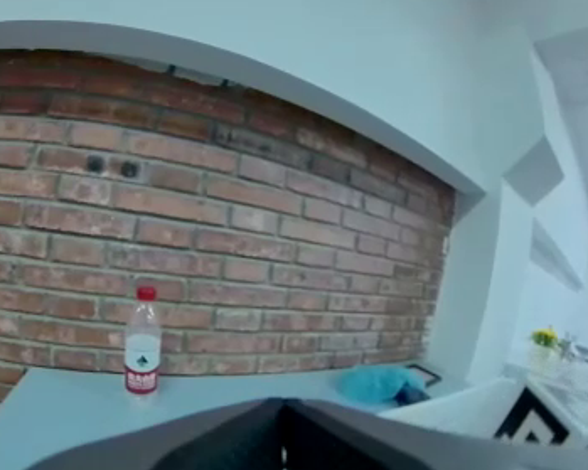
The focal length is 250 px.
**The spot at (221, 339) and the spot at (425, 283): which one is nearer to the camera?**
spot at (221, 339)

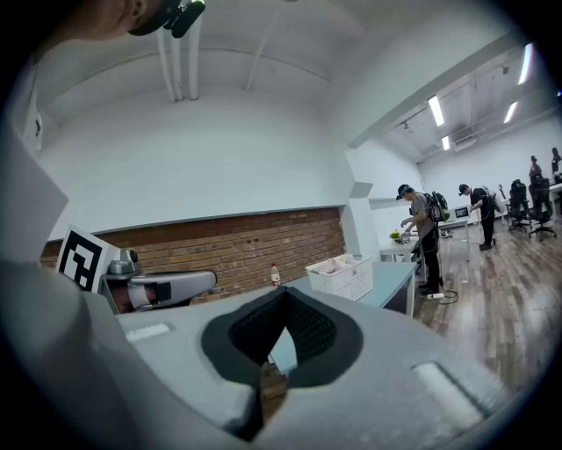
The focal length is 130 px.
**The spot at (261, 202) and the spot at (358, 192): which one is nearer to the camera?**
spot at (261, 202)

